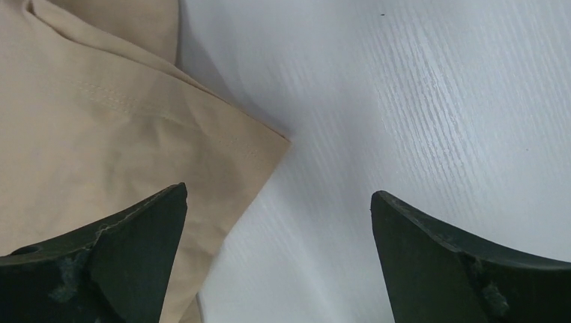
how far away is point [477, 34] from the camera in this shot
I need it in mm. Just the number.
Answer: 171
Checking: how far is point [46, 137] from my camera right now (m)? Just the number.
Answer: 0.227
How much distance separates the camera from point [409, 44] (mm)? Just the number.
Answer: 177
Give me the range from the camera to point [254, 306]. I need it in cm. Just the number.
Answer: 23.6
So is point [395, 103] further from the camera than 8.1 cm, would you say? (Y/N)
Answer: Y
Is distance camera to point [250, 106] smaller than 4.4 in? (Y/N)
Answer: N
